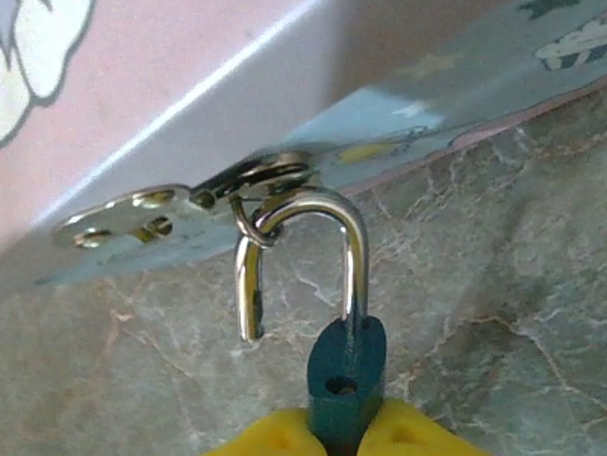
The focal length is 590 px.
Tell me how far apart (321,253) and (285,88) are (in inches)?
3.44

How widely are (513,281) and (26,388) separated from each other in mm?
251

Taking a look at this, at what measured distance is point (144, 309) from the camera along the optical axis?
0.651ft

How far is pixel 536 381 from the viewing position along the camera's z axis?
10.4cm

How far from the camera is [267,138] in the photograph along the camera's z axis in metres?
0.063

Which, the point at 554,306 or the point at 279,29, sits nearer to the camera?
the point at 279,29

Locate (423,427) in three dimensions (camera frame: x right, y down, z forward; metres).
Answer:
(0.017, 0.028, 0.082)

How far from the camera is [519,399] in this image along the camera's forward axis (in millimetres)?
107

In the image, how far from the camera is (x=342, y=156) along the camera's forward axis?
0.082 m

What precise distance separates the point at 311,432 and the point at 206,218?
35 mm

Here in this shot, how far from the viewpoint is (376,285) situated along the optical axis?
0.128 m

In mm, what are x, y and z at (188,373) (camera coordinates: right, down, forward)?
(-35, 44, 184)

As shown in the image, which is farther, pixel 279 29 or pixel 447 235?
pixel 447 235

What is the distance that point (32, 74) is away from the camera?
6.7 cm

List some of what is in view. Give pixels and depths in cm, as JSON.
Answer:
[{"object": "teal padlock", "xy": [347, 374], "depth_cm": 8.5}, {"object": "pastel cartoon tin", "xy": [162, 11], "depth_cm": 5.1}]

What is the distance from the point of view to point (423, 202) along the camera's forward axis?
117 mm

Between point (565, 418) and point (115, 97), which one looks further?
point (565, 418)
